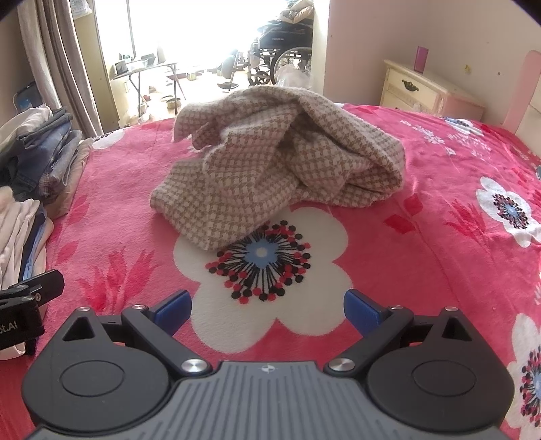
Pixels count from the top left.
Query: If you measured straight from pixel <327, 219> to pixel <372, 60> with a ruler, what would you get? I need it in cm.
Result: 144.2
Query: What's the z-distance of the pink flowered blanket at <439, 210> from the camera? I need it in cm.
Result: 36.1
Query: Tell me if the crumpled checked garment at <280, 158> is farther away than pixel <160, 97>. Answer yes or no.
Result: no
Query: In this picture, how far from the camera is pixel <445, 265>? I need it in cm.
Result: 28.7
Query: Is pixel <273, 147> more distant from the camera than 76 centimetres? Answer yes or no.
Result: no
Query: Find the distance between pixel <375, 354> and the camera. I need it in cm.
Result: 6.1
